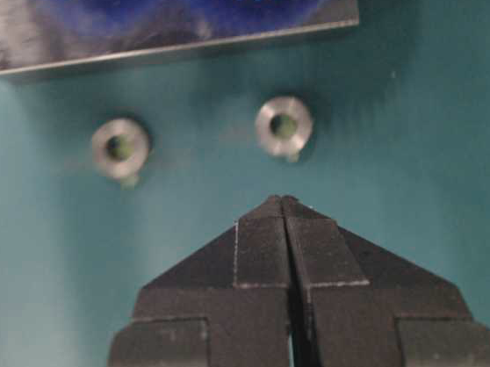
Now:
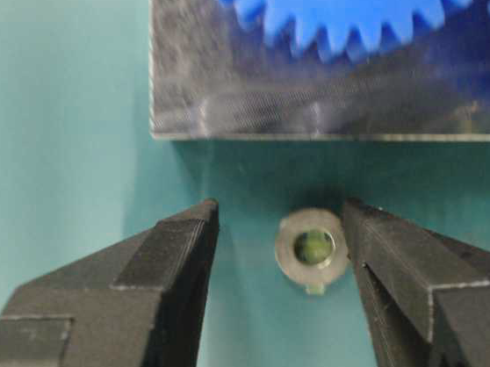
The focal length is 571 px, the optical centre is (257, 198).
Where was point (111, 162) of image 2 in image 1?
out of view
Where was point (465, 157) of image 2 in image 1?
[221, 70]
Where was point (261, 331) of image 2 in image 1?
[97, 218]
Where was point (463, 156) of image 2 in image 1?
[219, 70]
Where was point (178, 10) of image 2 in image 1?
out of view
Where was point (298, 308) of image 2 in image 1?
[121, 197]
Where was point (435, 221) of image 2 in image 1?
[209, 119]
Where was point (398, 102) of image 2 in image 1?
[142, 28]
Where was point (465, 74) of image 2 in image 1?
[184, 4]
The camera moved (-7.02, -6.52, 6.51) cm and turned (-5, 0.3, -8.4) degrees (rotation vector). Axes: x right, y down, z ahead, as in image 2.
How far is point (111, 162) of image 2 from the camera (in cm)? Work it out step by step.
Same point in image 1: out of view, so can't triangulate
Estimated depth: about 17.1 cm
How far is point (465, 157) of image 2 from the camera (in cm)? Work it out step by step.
Same point in image 1: (221, 70)
Lens distortion: small
With the camera's turn undone = (221, 70) rotated by (5, -0.3, 8.4) degrees = (240, 12)
Parallax in x = 240 - 465 = -225 px
Pixels from centre = 240 - 257 = -17 px
Depth = (focal length * move right - pixels from centre * move ahead) / parallax = (571 * (-7.02) - (-17) * 6.51) / (-225) = (-4008.42 - (-110.67)) / (-225) = -3897.75 / (-225) = 17.3 cm
